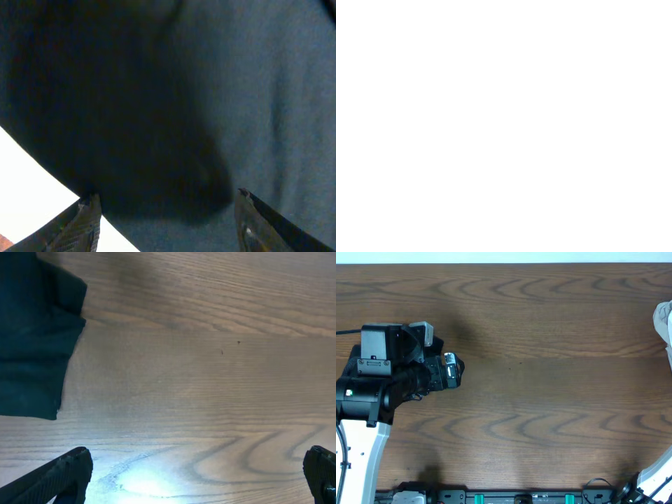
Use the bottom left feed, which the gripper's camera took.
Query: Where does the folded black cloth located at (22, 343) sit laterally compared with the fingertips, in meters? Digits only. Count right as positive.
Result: -0.189
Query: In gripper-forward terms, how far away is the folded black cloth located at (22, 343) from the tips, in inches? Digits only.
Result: 6.3
